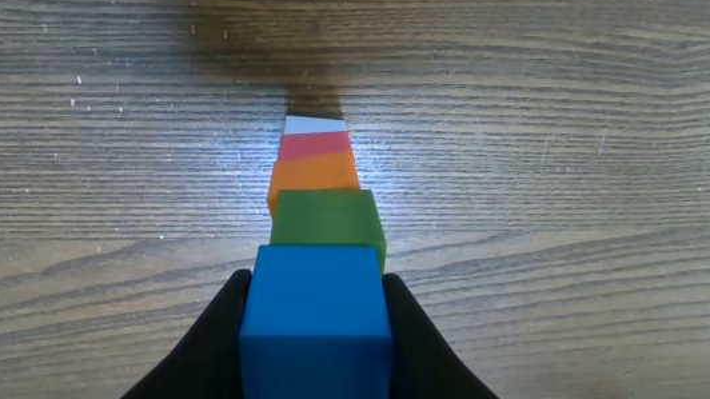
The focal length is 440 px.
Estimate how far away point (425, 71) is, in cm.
18.5
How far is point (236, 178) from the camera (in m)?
0.203
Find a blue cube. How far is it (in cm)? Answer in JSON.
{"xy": [314, 332], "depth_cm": 7.2}
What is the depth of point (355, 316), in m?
0.078
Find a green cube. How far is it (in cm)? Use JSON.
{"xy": [323, 218], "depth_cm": 10.2}
